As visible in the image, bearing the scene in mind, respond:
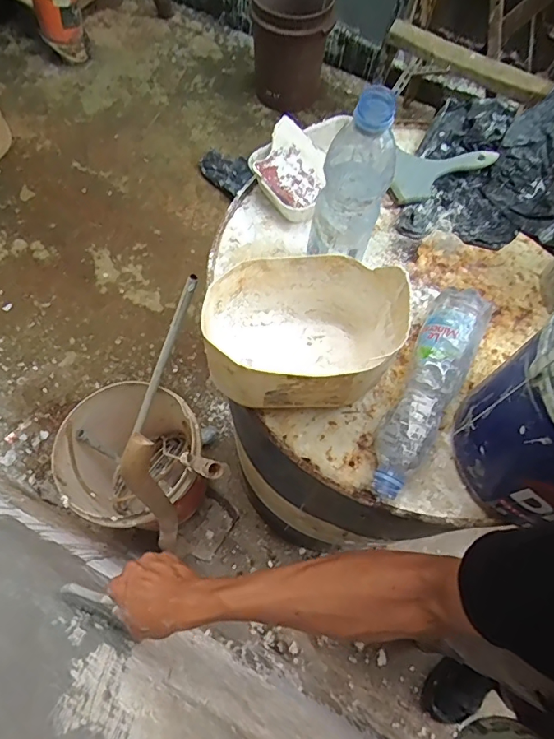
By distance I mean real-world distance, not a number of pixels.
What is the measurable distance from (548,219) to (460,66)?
878 mm

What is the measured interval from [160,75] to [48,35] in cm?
48.5

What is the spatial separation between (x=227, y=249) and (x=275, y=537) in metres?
0.972

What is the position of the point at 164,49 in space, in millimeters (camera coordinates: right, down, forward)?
(-522, -1486, 2169)

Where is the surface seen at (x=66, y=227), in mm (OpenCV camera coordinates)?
(-801, -538, 1770)

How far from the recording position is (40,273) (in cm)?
168.4

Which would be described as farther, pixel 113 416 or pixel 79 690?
pixel 113 416

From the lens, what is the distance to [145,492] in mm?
722

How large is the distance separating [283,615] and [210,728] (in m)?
0.188

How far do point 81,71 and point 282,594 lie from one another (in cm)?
244.5

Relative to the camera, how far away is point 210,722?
0.506m

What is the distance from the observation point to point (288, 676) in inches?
37.44

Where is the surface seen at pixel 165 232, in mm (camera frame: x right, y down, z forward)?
(-422, -518, 1764)

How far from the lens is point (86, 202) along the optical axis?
5.952 ft

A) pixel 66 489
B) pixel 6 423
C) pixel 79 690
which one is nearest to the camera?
pixel 79 690

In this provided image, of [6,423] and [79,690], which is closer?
[79,690]

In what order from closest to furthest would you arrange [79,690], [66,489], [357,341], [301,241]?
1. [79,690]
2. [357,341]
3. [301,241]
4. [66,489]

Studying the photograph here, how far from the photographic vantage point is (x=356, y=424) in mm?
519

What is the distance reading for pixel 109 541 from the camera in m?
1.315

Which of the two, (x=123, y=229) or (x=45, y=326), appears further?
(x=123, y=229)

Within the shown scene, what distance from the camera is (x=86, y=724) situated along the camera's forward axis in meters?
0.371

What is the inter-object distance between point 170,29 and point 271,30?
850 millimetres

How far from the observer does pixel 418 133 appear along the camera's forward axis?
69.5 cm
